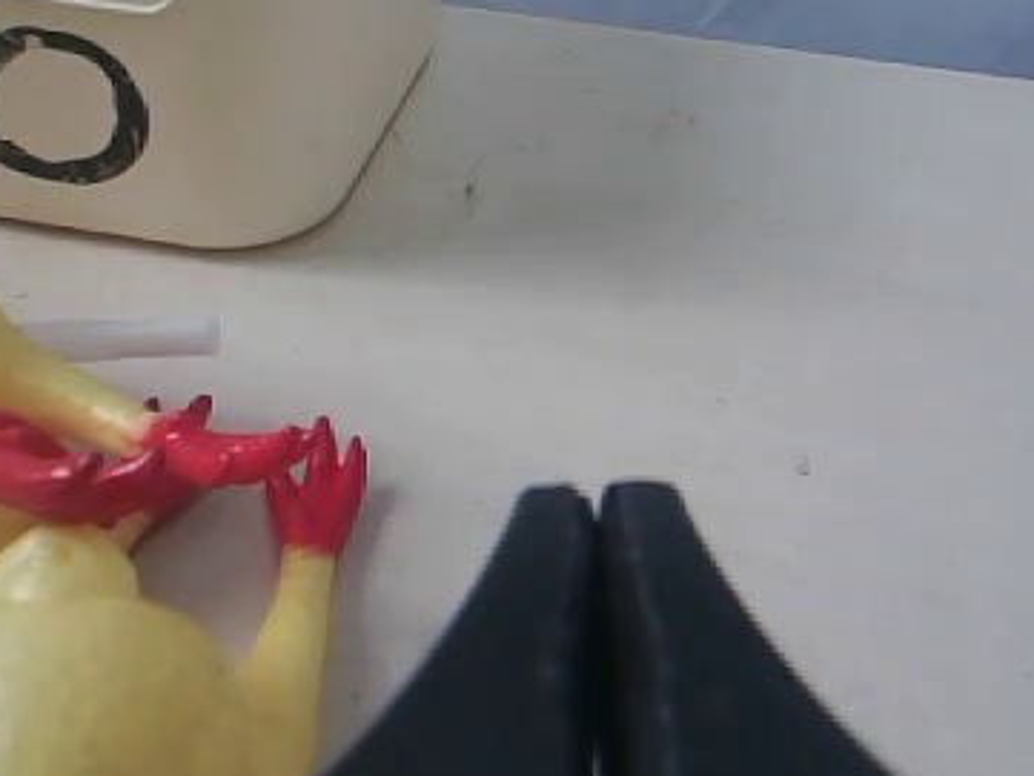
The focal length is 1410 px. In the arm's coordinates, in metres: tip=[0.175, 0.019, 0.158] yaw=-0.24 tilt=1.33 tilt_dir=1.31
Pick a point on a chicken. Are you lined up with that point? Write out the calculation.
Chicken: at (58, 754)
Where the gripper would land if it went straight down: below the image
Gap right in the image ≈ -0.073 m
Gap up in the image ≈ 0.060 m
Image right, in the arm's axes = (cos(yaw), sin(yaw)) = (cos(-0.24), sin(-0.24)) = (0.971, -0.238)
Image up, in the arm's axes = (-sin(yaw), cos(yaw)) = (0.238, 0.971)
Move = gap right * image right + gap up * image up = -0.073 * (0.971, -0.238) + 0.060 * (0.238, 0.971) = (-0.057, 0.076) m
New position = tip + move = (0.175, 0.019) + (-0.057, 0.076) = (0.118, 0.095) m
Length of the move = sqrt((-0.057)^2 + 0.076^2) = 0.095 m
Lined up (within 0.02 m)? 0.095 >= 0.02, so no
